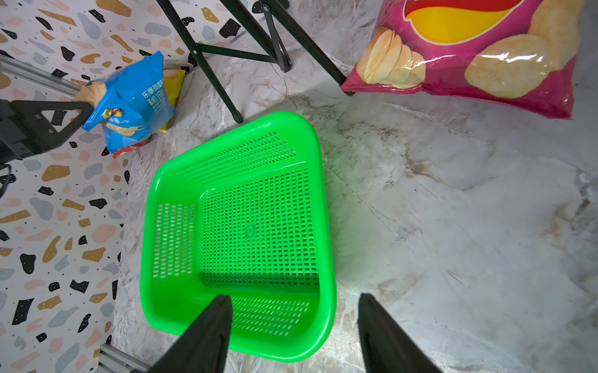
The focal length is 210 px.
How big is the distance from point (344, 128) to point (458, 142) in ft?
0.471

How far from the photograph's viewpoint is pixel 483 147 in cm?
23.2

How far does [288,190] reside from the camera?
35.3 cm

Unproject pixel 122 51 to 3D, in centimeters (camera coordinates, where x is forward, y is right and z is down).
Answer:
(56.6, -46.6, -33.9)

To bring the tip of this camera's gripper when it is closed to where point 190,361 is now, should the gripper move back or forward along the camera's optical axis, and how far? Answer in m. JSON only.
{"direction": "back", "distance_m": 0.034}

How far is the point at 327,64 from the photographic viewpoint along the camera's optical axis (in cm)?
28.5

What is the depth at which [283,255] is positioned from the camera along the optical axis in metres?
0.339

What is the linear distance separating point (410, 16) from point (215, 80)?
286mm

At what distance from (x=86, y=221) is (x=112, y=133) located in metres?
0.441

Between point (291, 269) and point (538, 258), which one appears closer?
point (538, 258)

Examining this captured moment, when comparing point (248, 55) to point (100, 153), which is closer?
point (248, 55)

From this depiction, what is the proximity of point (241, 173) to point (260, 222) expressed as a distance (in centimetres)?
9.5

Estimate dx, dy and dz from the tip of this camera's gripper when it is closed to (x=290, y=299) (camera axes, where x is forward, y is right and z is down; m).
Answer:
(0.215, -0.007, 0.107)

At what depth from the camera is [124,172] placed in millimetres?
755

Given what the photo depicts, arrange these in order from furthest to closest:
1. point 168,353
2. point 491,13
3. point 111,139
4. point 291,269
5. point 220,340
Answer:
point 111,139, point 291,269, point 491,13, point 220,340, point 168,353

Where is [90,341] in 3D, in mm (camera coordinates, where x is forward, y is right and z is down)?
(624, -608, 434)

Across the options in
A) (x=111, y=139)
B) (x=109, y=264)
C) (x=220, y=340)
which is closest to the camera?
(x=220, y=340)

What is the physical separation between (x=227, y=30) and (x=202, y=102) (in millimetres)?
179

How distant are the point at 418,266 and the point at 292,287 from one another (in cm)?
17.7

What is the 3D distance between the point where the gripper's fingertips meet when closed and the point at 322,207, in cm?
12.9

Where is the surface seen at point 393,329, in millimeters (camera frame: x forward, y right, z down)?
(70, 33, 45)

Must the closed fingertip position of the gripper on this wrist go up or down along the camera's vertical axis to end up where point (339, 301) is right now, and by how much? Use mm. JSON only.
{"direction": "down", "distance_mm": 98}

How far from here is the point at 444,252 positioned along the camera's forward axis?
23.7 cm

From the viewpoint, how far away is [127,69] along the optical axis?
14.52 inches

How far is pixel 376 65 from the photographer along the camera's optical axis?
0.253 metres

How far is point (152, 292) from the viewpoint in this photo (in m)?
0.375

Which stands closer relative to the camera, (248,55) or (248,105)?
(248,55)
